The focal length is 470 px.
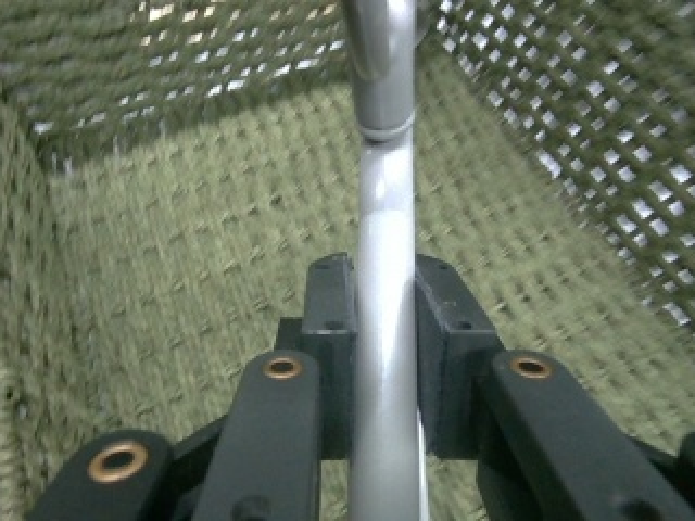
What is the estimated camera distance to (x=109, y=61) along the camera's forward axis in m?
0.217

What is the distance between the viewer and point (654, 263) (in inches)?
8.57

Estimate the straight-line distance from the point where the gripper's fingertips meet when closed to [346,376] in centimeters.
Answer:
3.8

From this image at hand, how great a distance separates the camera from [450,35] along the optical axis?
289 mm

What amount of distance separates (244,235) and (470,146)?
135mm

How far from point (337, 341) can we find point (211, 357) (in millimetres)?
144

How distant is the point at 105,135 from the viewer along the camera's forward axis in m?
0.243

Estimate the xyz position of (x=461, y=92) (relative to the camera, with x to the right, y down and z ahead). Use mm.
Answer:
(69, -102, 287)

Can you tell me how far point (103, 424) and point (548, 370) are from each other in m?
0.183

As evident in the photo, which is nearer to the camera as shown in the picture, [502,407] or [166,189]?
[502,407]

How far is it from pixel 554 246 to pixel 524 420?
0.633 ft

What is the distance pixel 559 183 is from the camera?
0.823 ft

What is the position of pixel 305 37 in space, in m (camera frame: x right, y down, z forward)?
(-0.023, -0.122, 0.257)

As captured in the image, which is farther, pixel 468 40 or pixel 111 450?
pixel 468 40

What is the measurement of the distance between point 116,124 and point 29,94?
40mm

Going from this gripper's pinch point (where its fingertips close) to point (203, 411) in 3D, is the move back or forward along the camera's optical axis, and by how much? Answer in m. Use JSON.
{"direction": "forward", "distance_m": 0.080}

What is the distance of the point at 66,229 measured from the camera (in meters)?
0.239

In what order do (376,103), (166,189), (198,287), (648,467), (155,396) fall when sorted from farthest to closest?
(166,189), (198,287), (155,396), (376,103), (648,467)

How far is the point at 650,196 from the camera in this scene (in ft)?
0.682

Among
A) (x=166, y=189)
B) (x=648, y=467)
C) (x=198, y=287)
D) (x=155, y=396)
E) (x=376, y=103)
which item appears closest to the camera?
(x=648, y=467)

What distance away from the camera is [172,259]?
0.230 metres

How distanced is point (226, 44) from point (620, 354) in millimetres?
238

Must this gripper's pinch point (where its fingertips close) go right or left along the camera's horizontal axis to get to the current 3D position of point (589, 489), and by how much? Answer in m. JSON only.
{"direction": "right", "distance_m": 0.018}

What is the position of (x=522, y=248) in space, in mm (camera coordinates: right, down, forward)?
(86, -6, 233)

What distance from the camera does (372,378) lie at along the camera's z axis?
87 millimetres

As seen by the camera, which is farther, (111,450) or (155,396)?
(155,396)

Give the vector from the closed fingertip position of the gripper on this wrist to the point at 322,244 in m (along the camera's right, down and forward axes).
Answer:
(-0.020, -0.016, 0.120)
